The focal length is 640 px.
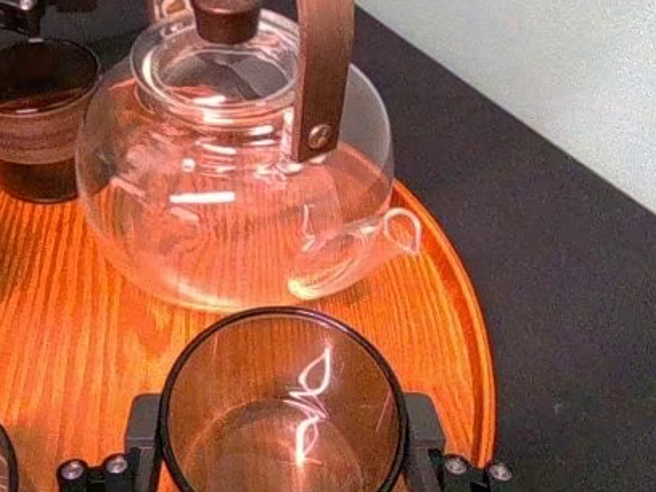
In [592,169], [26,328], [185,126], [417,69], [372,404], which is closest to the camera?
[372,404]

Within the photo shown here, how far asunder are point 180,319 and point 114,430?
2.25 inches

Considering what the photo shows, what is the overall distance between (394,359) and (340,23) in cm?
14.4

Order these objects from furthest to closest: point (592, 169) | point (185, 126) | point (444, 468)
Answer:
1. point (592, 169)
2. point (185, 126)
3. point (444, 468)

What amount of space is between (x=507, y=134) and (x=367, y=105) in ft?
0.496

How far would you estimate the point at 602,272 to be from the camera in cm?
32.3

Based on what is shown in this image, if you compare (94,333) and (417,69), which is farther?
(417,69)

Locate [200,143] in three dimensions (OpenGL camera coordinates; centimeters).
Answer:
(-4.9, 3.9, -23.8)

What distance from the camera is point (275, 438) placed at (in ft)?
0.678

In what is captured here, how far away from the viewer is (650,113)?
1.113 ft

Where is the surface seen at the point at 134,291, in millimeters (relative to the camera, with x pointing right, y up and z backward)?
(-90, -21, -286)

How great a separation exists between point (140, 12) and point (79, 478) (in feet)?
1.365

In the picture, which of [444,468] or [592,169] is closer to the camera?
[444,468]

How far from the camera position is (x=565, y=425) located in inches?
10.42

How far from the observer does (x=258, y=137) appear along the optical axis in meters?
0.235

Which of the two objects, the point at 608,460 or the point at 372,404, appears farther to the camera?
the point at 608,460

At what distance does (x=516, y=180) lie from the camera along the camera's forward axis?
0.367 metres

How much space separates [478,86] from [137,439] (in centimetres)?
34.7

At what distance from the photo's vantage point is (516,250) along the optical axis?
0.330 metres

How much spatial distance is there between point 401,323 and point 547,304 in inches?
2.83

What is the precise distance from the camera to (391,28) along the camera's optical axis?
1.589ft

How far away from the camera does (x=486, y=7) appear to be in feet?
1.313

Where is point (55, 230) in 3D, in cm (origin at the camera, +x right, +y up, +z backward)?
(-13.8, 0.8, -30.9)
